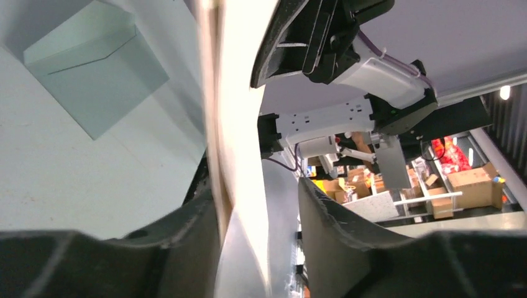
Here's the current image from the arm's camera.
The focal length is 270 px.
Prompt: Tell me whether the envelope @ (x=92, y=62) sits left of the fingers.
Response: Yes.

